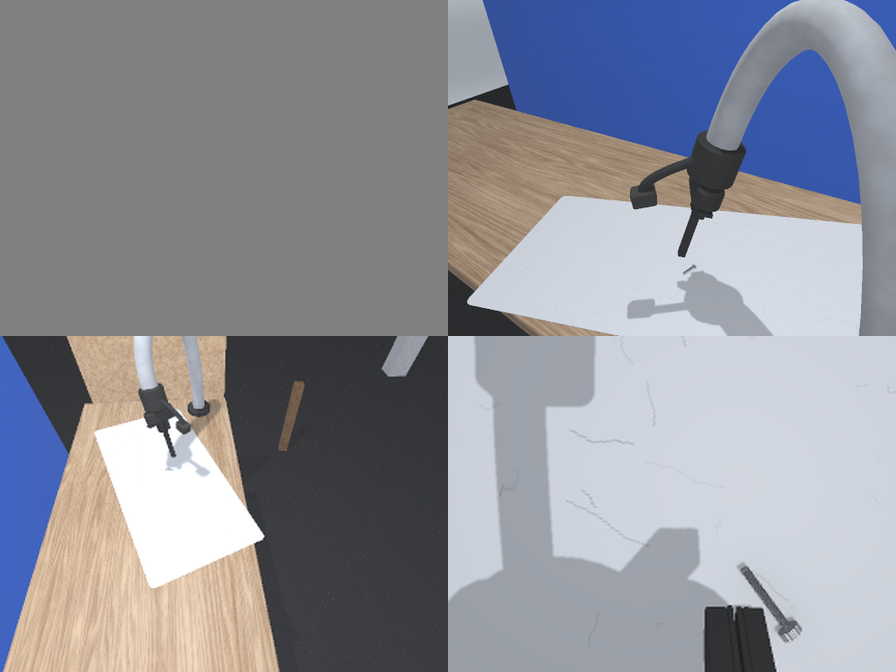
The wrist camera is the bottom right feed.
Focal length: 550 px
- camera depth of the point at (563, 520): 174 mm
- the bolt at (786, 626) camera range: 175 mm
- distance from the point at (762, 511) to the bolt at (786, 626): 37 mm
- camera depth of the point at (514, 529): 174 mm
- lens-to-point at (550, 667) distance: 180 mm
- the point at (574, 551) camera distance: 175 mm
- the point at (681, 379) depth estimate: 169 mm
- the point at (762, 511) observed depth: 175 mm
